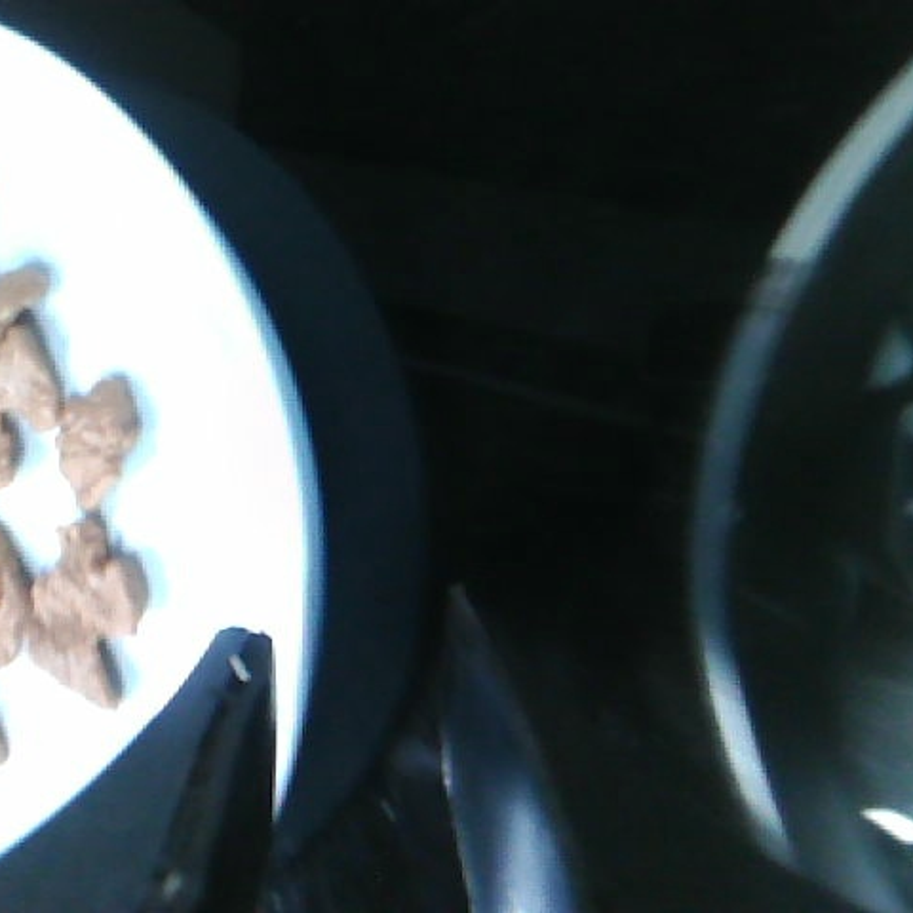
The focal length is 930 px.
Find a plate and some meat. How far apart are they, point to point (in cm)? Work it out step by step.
Plate: pixel (151, 303), depth ≈ 16.3 cm
Meat: pixel (101, 428), depth ≈ 17.0 cm
Difference across the image ≈ 2.4 cm
Depth difference = 17.0 − 16.3 = 0.7 cm
Straight-line distance = √(difference across the image² + depth difference²) = √(2.4² + 0.7²) = 2.5 cm
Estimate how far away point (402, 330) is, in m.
0.15
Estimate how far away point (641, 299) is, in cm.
13.7
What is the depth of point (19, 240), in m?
0.18
